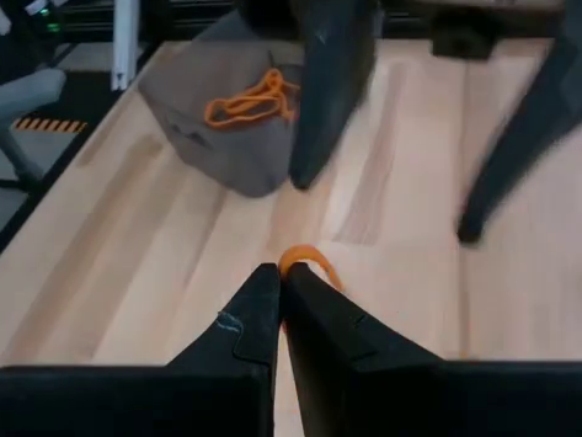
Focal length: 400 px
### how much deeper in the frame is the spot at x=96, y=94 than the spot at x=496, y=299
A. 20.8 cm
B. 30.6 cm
A.

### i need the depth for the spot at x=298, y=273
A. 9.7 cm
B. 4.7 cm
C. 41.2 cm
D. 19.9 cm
A.

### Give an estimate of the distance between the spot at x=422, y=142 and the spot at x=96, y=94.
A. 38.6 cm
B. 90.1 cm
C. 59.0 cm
A.

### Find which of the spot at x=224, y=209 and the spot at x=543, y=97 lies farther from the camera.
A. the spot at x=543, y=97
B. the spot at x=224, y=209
B.

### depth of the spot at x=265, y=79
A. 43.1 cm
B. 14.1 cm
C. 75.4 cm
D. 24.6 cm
A.

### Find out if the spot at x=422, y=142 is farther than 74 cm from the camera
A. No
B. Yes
A.

